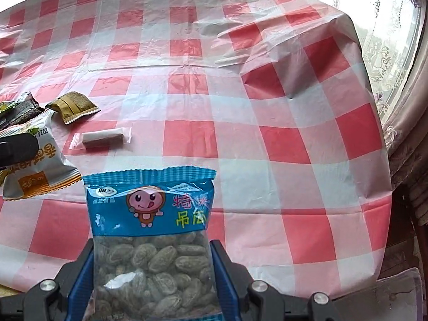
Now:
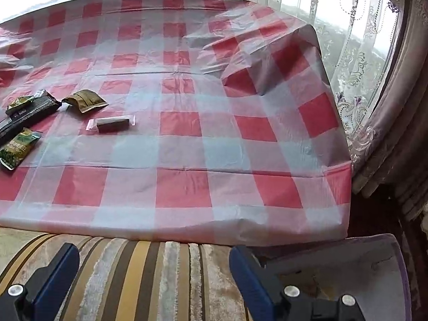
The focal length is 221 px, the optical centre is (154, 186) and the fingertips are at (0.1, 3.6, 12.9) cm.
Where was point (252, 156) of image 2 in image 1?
[281, 187]
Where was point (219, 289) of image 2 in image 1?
out of view
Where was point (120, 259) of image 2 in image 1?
out of view
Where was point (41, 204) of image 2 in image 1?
[17, 250]
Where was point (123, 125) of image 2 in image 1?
[116, 142]
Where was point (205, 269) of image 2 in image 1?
out of view
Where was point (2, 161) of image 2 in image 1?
out of view
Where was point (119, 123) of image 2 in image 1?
[110, 140]
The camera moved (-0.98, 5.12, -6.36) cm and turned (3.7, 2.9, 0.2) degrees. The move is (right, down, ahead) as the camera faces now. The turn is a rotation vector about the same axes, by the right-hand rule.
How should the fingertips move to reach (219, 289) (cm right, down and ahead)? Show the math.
Same point in image 1: out of view, so can't triangulate
Depth by eye ≈ 13.7 cm
Right of the camera ≈ 4.5 cm
Down from the camera ≈ 7.1 cm
From the fingertips = (right, down, depth) - fingertips = (4.5, 7.1, 13.7) - (0.1, 3.6, 12.9) = (4.4, 3.5, 0.8) cm
If I closed now, would that point be between the fingertips? no
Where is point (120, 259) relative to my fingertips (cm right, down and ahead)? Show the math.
Same point in image 1: out of view, so can't triangulate
Depth by eye ≈ 14.9 cm
Right of the camera ≈ -2.4 cm
Down from the camera ≈ 5.1 cm
From the fingertips = (right, down, depth) - fingertips = (-2.4, 5.1, 14.9) - (0.1, 3.6, 12.9) = (-2.5, 1.5, 2.0) cm
If I closed now, would that point be between the fingertips? no
